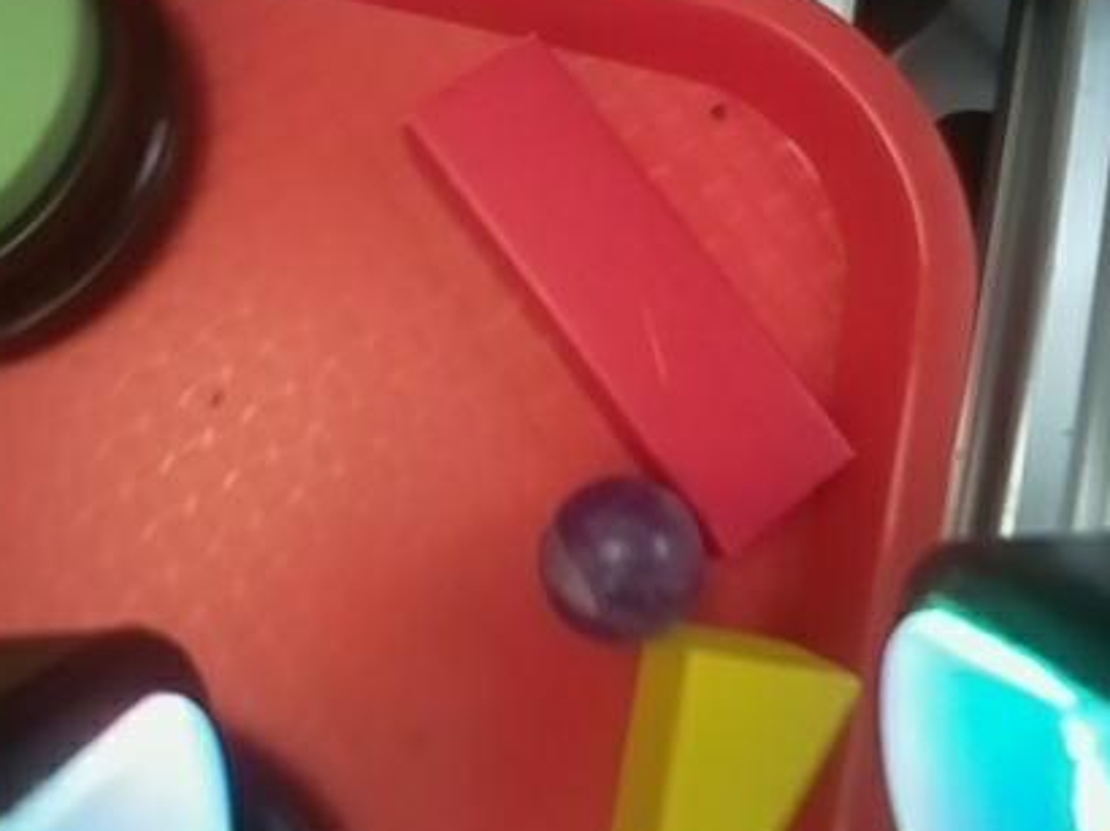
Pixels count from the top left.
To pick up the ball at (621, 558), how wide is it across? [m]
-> 0.026 metres.
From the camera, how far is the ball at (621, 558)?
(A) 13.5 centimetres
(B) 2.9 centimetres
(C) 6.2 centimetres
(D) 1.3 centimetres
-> (A) 13.5 centimetres
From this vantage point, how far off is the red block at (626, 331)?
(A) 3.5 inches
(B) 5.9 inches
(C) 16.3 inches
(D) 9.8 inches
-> (B) 5.9 inches
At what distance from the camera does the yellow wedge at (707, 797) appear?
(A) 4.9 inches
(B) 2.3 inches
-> (A) 4.9 inches
